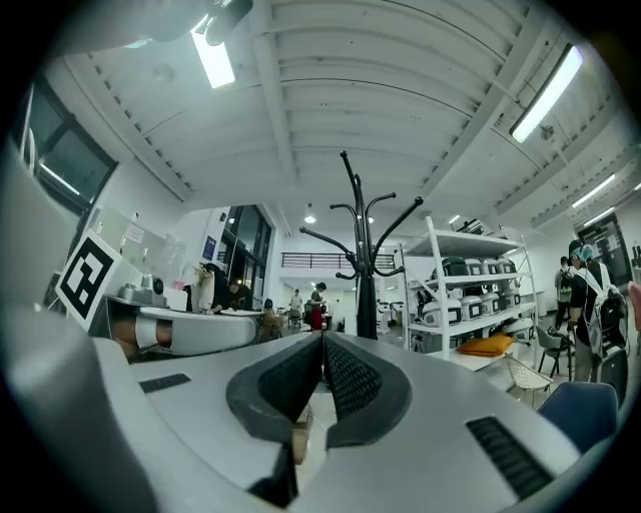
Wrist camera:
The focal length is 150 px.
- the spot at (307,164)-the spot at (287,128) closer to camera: The spot at (287,128)
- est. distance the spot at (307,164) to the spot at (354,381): 209 cm
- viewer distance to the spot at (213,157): 150 cm
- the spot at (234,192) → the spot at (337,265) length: 389 cm
